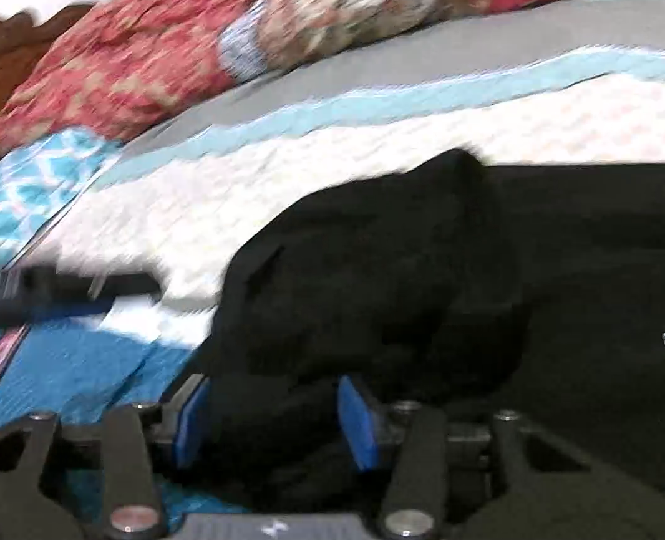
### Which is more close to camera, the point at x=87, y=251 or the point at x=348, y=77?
point at x=87, y=251

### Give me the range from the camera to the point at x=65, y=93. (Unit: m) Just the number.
0.882

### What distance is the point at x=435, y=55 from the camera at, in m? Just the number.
0.547

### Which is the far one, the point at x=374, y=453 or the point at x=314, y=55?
point at x=314, y=55

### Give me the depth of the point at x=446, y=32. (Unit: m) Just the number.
0.592

